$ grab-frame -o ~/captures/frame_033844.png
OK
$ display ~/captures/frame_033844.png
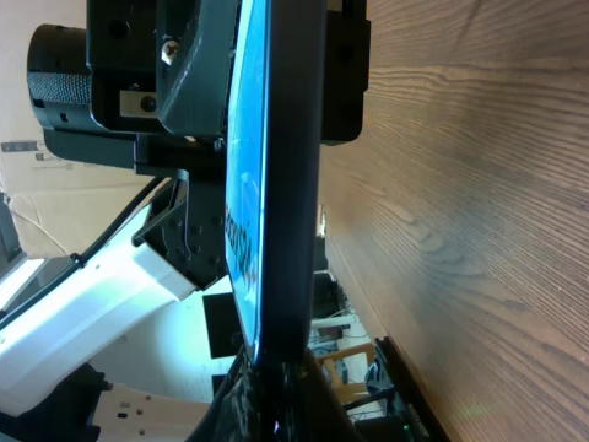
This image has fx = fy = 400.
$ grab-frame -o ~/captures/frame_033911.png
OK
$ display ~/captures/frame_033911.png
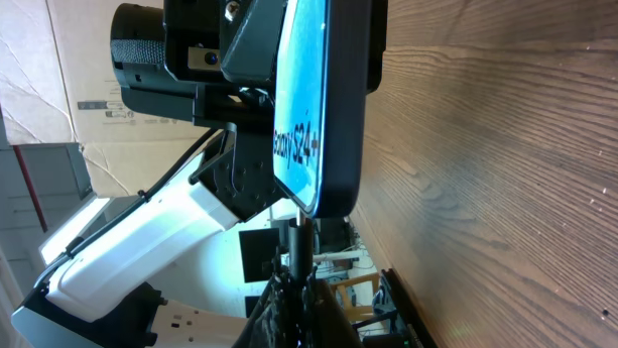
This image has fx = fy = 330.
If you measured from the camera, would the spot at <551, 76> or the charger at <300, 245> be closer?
charger at <300, 245>
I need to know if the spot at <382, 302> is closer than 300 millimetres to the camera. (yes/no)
No
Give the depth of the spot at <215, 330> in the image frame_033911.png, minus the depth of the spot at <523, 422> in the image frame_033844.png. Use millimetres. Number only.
83
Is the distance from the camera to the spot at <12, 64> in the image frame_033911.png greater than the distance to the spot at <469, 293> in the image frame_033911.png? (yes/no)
Yes
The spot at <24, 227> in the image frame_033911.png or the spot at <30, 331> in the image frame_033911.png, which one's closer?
spot at <30, 331> in the image frame_033911.png
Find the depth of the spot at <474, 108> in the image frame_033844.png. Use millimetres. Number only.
321
